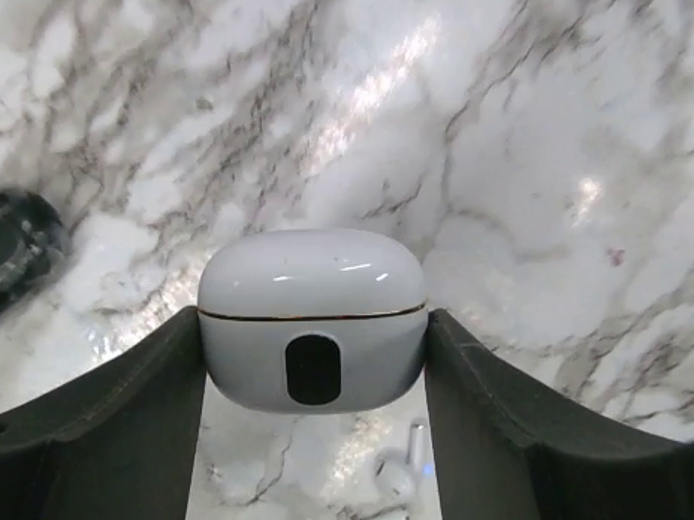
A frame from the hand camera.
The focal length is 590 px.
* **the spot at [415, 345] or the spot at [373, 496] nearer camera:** the spot at [415, 345]
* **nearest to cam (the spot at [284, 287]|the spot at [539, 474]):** the spot at [539, 474]
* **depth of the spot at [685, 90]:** 0.253 m
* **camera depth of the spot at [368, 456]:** 0.242 m
